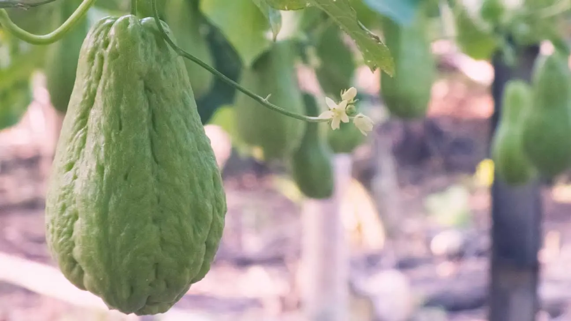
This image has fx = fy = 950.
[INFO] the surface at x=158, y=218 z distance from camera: 18.4 inches
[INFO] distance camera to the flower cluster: 19.6 inches
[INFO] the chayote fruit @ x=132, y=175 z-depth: 18.3 inches
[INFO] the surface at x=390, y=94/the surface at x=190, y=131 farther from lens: the surface at x=390, y=94
